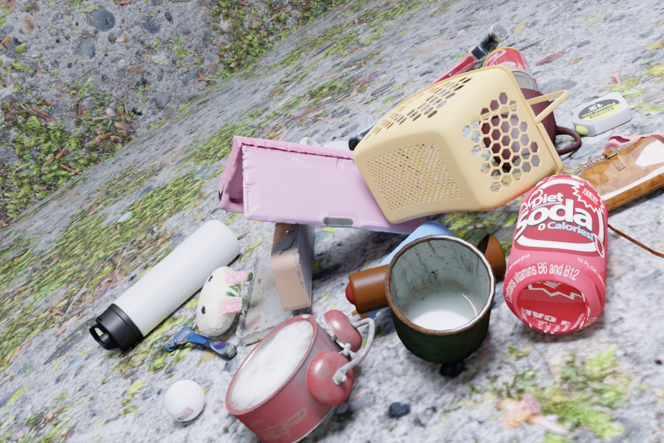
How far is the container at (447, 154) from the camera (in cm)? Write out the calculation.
Edge pixels: (372, 196), (567, 91)
Real size parallel to the image plane ≈ 23.1 cm
Size in pixels = √((567 - 372)² + (196 - 91)²) = 221 px
Focal length ≈ 640 px
Depth = focal length · real size / size in pixels = 640 · 23.1 / 221 = 66.9 cm
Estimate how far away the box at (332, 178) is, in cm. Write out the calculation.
Edge pixels: (219, 194), (423, 219)
Real size parallel to the image plane ≈ 23.2 cm
Size in pixels = √((423 - 219)² + (219 - 194)²) = 206 px
Depth = focal length · real size / size in pixels = 640 · 23.2 / 206 = 72.1 cm
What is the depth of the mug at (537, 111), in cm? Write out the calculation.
Edge pixels: (484, 124), (567, 97)
Real size parallel to the image plane ≈ 10.1 cm
Size in pixels = √((567 - 484)² + (124 - 97)²) = 87 px
Depth = focal length · real size / size in pixels = 640 · 10.1 / 87 = 74.3 cm
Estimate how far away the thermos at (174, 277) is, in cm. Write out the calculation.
Edge pixels: (100, 344), (231, 230)
Real size parallel to the image plane ≈ 25.2 cm
Size in pixels = √((231 - 100)² + (344 - 230)²) = 174 px
Depth = focal length · real size / size in pixels = 640 · 25.2 / 174 = 92.7 cm
